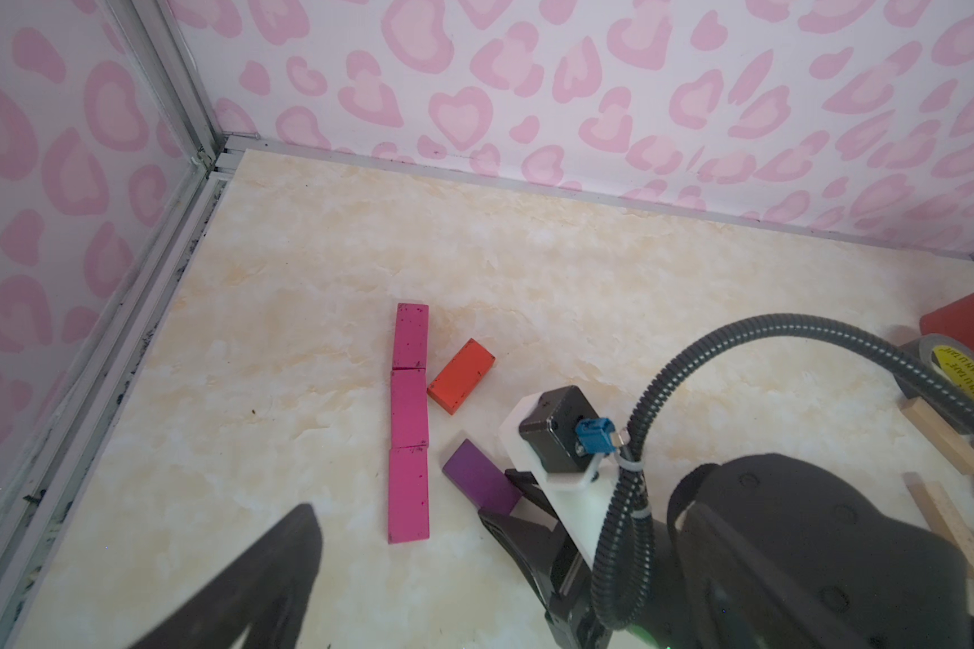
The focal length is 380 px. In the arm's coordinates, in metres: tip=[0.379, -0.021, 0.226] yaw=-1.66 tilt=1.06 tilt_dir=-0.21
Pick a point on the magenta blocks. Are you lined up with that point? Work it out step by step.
Magenta blocks: at (408, 405)
Spot straight below the gripper: (437, 556)
Gap right in the picture: about -0.034 m
Gap up in the picture: about 0.097 m
Picture right, in the arm's axes = (cos(yaw), sin(yaw)) = (cos(-1.66), sin(-1.66)) = (-0.089, -0.996)
Picture up, in the arm's axes = (-sin(yaw), cos(yaw)) = (0.996, -0.089)
Move = gap right * picture right + gap up * picture up = -0.034 * (-0.089, -0.996) + 0.097 * (0.996, -0.089) = (0.100, 0.025) m
Target = tip + move = (0.379, -0.021) + (0.100, 0.025) = (0.479, 0.004) m
Distance to move = sqrt(0.100^2 + 0.025^2) = 0.103 m
Lined up (within 0.02 m)? 0.103 >= 0.02, so no
